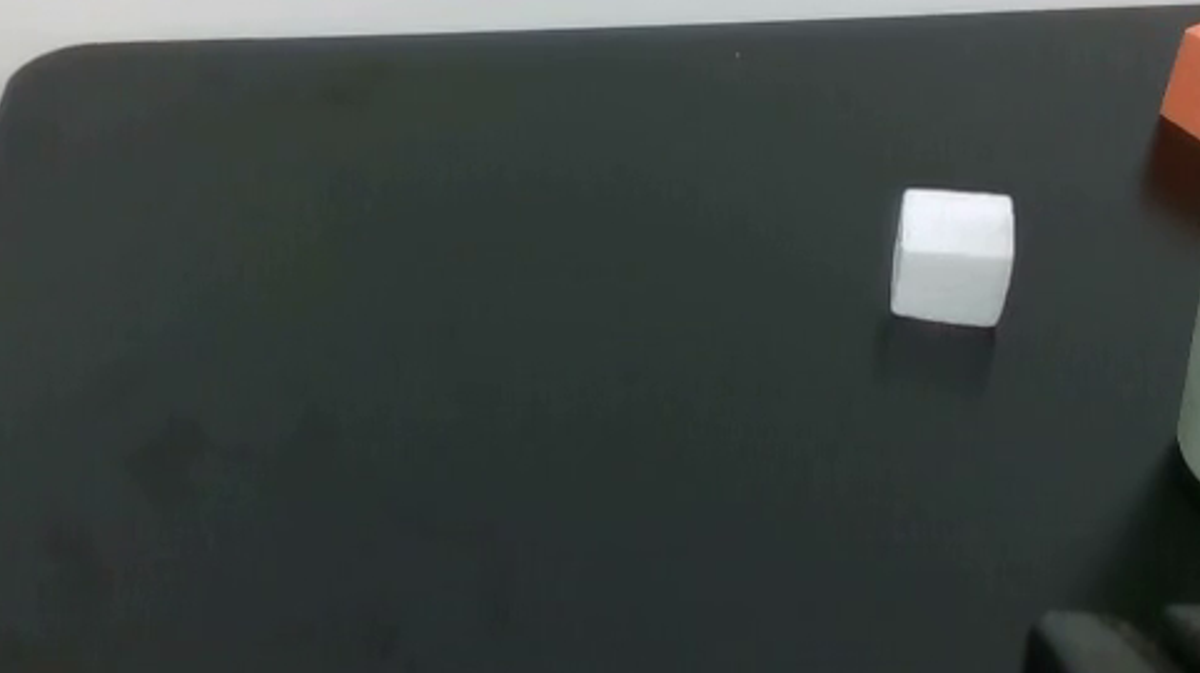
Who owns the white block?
The photo can't tell me that.
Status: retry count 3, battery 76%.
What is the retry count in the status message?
3 retries
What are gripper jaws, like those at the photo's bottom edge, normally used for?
They are used for grasping and holding objects.
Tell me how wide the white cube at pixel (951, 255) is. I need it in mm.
34
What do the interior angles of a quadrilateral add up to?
360 degrees
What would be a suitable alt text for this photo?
A small white block sits on a dark surface, with parts of other objects showing at the right edge.
